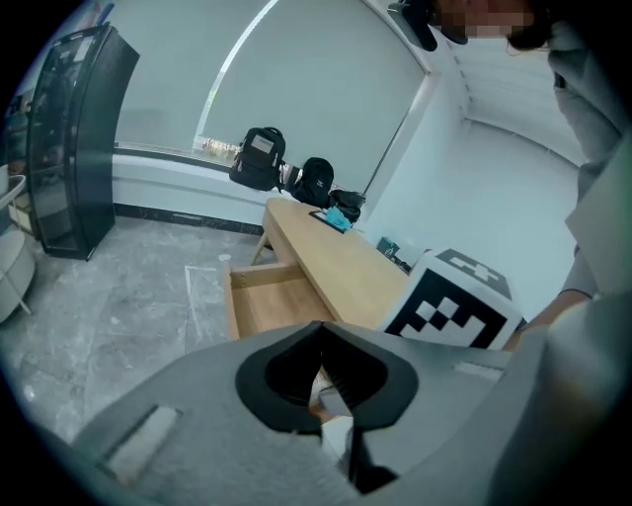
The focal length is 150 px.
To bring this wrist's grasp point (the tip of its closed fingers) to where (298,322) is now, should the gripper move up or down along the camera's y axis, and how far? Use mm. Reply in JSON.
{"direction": "down", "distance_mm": 120}

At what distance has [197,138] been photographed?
73.1 cm

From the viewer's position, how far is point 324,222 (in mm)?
715

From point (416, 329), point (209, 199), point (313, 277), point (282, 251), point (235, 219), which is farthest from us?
point (235, 219)

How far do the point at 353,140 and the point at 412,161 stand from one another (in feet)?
2.52

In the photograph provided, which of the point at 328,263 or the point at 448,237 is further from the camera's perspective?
the point at 448,237

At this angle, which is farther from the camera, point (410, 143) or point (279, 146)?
point (410, 143)

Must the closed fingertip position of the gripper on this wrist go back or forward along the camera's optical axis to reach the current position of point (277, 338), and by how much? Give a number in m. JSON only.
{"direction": "back", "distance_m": 0.031}

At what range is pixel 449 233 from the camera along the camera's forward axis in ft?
5.49

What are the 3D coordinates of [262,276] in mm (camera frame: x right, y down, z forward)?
(-140, 67, 367)

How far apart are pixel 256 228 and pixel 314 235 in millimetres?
815

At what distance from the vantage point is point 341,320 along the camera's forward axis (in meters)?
0.26

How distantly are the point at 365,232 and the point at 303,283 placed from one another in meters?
1.52

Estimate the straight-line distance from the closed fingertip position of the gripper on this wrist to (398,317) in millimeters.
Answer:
53

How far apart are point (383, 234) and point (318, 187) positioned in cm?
124.8

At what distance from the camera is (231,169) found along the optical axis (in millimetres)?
883

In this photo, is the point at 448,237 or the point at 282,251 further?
the point at 448,237

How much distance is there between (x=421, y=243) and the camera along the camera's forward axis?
2.01m

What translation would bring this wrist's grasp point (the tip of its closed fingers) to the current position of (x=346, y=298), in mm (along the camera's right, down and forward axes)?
(55, 52, 199)

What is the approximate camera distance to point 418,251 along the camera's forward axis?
203.9cm

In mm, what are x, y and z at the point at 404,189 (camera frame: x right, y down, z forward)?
(1076, -751, 1611)

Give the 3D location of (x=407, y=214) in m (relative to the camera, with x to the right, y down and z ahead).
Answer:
(1.318, -0.514, 1.954)

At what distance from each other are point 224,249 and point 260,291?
71.2cm

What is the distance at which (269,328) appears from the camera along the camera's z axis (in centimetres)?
30.0

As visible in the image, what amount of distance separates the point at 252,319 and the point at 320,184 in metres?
1.17

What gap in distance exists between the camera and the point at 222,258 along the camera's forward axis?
0.83 meters

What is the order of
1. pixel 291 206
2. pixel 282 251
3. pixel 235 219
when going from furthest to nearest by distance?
pixel 235 219 > pixel 291 206 > pixel 282 251
